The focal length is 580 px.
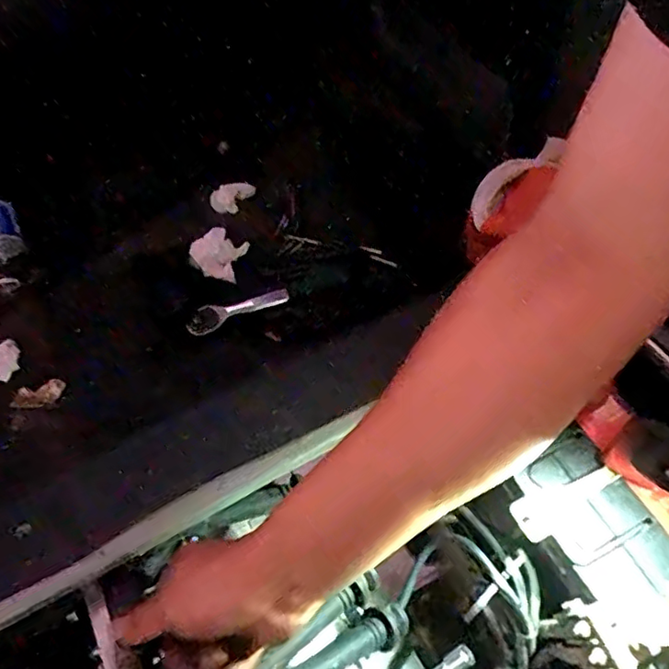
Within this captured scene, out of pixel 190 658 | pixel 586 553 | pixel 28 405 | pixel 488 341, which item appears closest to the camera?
pixel 488 341

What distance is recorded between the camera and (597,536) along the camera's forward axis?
1.393 ft

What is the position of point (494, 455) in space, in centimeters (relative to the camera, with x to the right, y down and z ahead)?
(9.0, 6.8, 32.4)

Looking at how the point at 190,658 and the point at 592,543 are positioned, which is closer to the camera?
the point at 190,658

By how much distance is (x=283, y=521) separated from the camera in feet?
1.115

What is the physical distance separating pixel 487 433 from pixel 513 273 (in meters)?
0.089

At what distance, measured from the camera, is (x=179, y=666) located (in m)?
0.362

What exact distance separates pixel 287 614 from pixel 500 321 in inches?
8.37

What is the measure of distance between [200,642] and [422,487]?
0.561ft

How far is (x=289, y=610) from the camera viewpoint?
1.129ft

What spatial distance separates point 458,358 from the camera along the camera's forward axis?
32.1cm

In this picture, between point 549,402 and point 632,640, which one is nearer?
point 549,402

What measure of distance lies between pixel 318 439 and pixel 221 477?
0.079 meters

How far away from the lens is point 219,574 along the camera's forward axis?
345 millimetres

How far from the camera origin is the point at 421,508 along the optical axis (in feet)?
1.079

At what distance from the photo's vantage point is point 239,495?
17.40 inches

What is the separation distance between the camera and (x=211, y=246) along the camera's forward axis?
0.716 m

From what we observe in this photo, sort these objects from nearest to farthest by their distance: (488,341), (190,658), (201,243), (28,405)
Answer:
(488,341) < (190,658) < (28,405) < (201,243)

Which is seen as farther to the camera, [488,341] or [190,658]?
[190,658]

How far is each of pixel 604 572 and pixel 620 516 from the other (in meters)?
0.045

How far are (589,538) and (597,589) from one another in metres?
0.035

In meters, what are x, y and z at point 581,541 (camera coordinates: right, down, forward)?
(0.180, 0.151, 0.421)

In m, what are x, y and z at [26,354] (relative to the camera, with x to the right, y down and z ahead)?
(-0.369, 0.024, 0.692)
